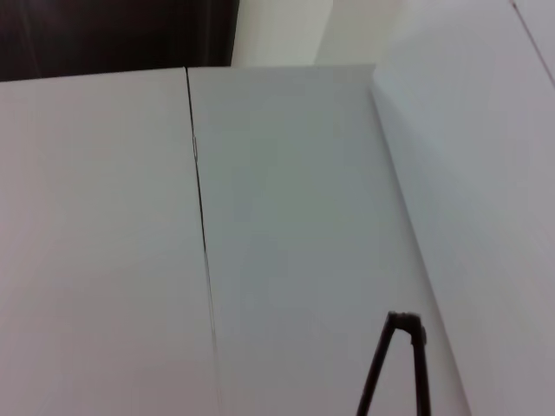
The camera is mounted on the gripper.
From the camera, how far is the surface at (463, 177), in centimetres? No need to be exact.
Answer:
80 centimetres.
For this image, determine the depth of the surface at (139, 94). (in centimetres) No need to be exact.
Answer:
Maybe 97 centimetres.
How far would I have to move to get from the surface at (139, 94) to the surface at (146, 277) in a straight line, in centimetres? No need to be exact.
Answer:
Somewhere around 35 centimetres.
The surface at (431, 251) nearer to the lens than the surface at (540, 380)? Write 1 for yes and 0 for no.
Answer:
0
i need the depth for the surface at (395, 281)
(in centimetres) No need to be exact.
Answer:
About 89 centimetres from the camera.
Find the depth of the surface at (354, 293). (in centimetres) No need to be exact.
Answer:
I'd say 87 centimetres.
Looking at this photo, what's the depth of the surface at (146, 277), in centimetres? No need to be exact.
Answer:
Its depth is about 85 centimetres.
